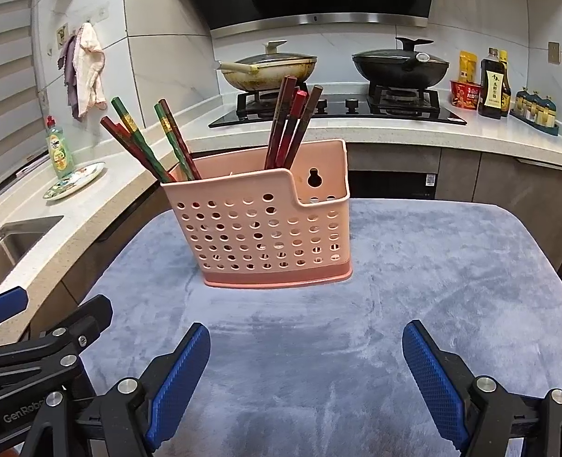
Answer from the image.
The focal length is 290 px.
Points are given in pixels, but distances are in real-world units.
[INFO] Euclidean the spot at (152, 126)–the spot at (267, 188): 70.2 cm
[INFO] real distance the spot at (97, 180) to the spot at (374, 86): 91.7 cm
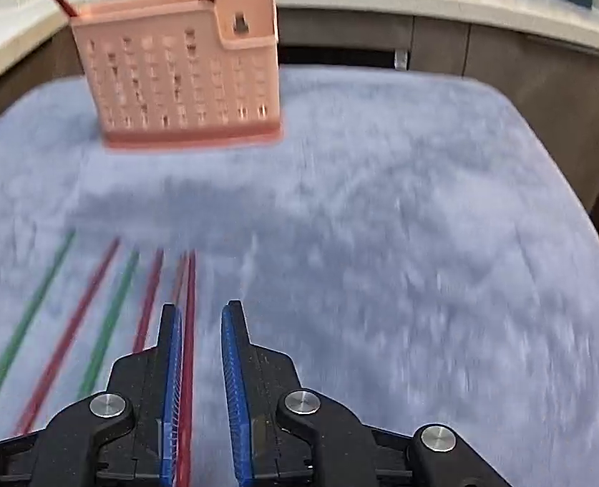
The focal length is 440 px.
[INFO] Euclidean the spot at (403, 18)–the spot at (378, 362): 71.2 cm
[INFO] real distance the spot at (376, 298) to the spot at (372, 13): 65.3 cm
